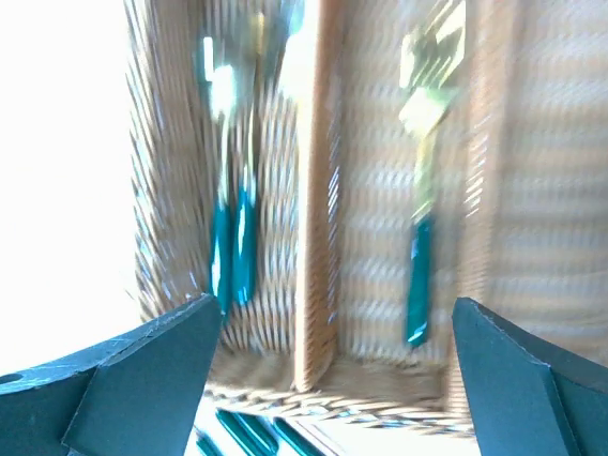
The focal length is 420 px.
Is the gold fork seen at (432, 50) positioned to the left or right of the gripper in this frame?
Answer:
right
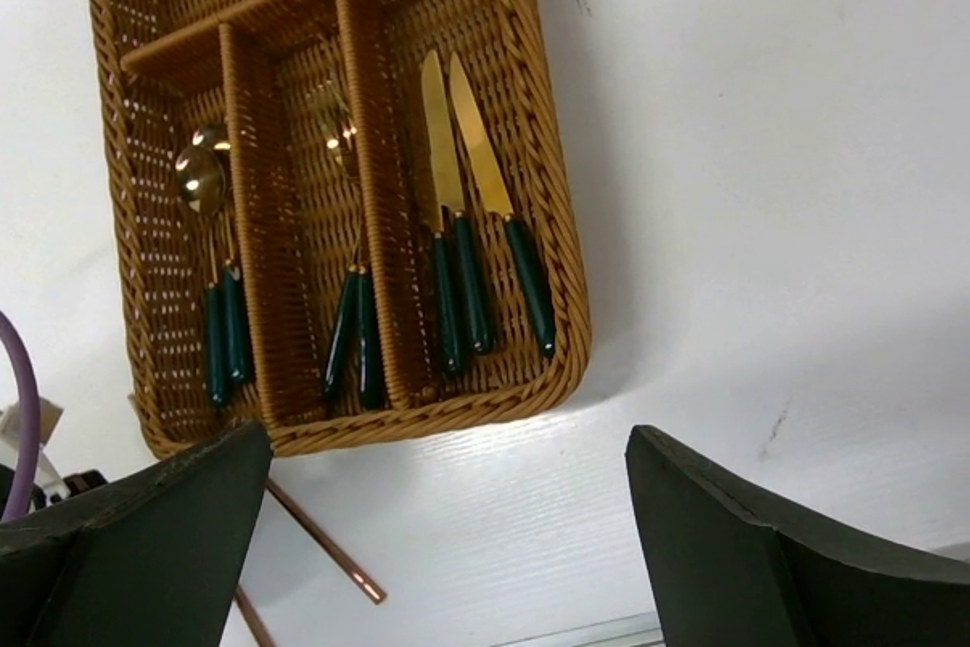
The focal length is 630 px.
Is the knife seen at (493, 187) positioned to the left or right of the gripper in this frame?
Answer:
right
